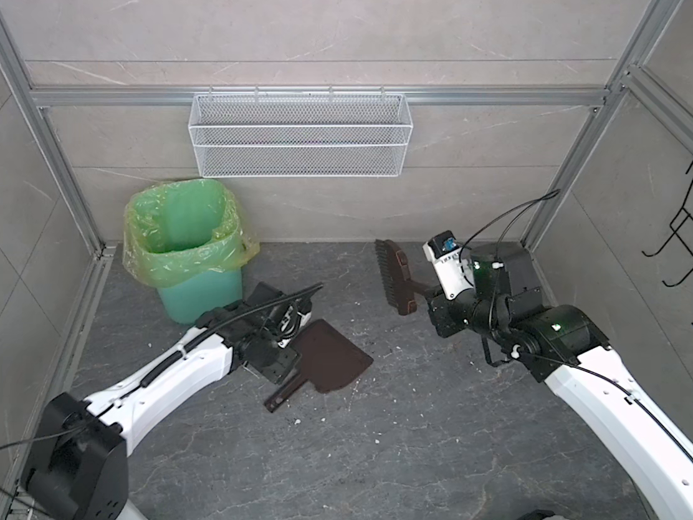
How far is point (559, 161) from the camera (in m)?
1.08
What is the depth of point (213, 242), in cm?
87.9
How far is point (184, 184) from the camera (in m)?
0.99
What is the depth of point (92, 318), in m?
1.09
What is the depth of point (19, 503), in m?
0.47
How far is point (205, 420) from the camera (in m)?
0.92
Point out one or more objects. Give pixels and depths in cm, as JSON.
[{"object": "white wire mesh basket", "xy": [229, 143], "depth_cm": 95.5}]
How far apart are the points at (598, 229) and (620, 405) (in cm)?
71.6
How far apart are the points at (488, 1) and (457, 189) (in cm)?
42.8
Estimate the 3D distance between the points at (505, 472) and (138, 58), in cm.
106.6
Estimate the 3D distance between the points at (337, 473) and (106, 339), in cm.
59.6
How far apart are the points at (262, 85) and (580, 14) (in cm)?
60.6
